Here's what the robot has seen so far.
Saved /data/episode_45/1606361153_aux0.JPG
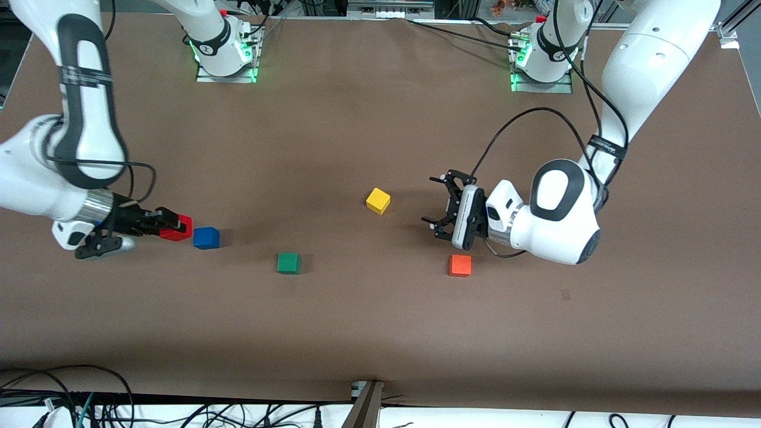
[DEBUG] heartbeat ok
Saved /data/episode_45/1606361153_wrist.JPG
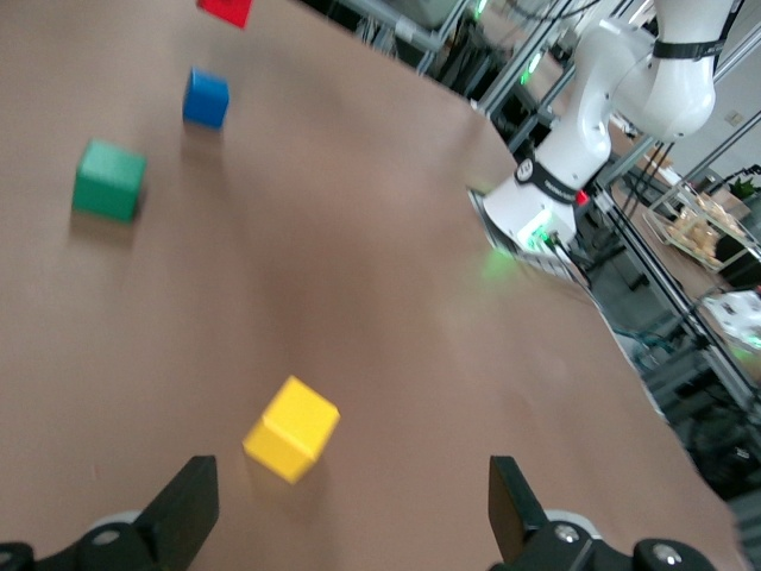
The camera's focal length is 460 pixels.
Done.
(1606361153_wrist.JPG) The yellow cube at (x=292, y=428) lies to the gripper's left.
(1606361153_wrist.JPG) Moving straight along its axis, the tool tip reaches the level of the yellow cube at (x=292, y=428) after 18.7cm.
